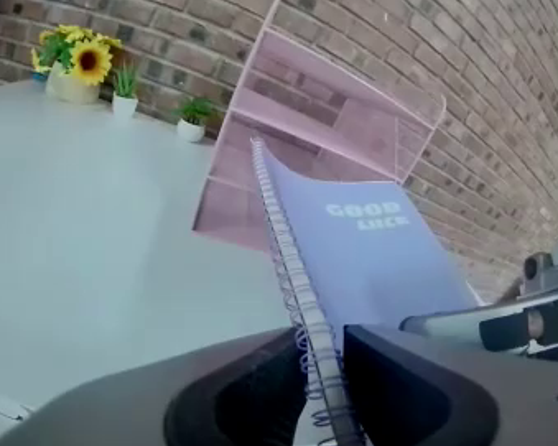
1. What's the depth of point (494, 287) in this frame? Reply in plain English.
Point (494, 287) sits 126.7 cm from the camera.
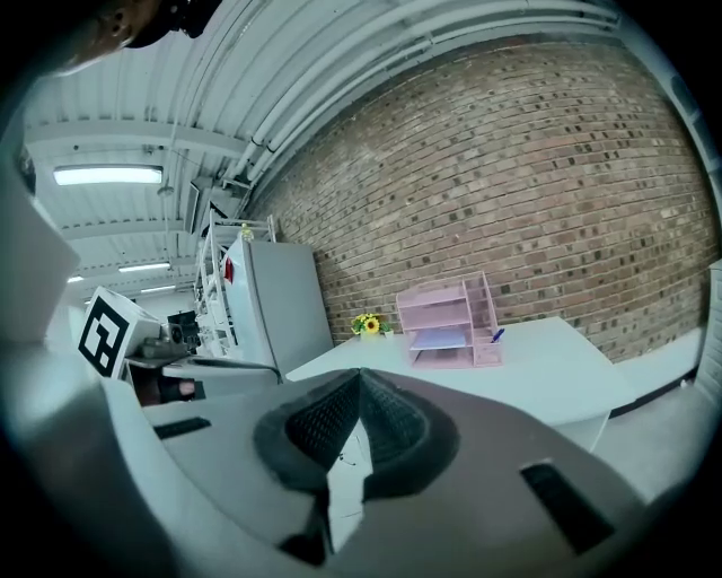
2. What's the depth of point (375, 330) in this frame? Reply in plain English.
Point (375, 330) sits 98.7 cm from the camera.
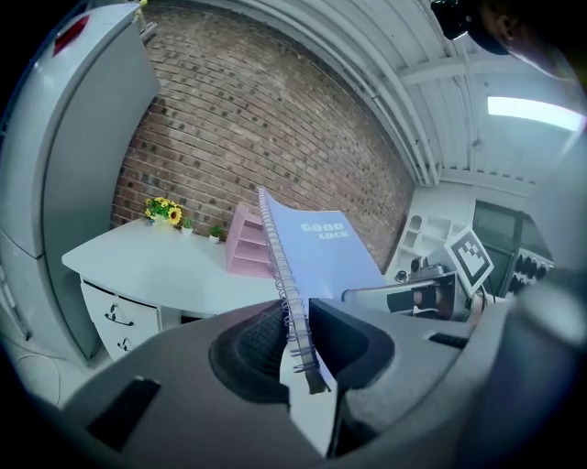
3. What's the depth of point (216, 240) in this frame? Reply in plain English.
Point (216, 240) sits 73.7 cm from the camera.
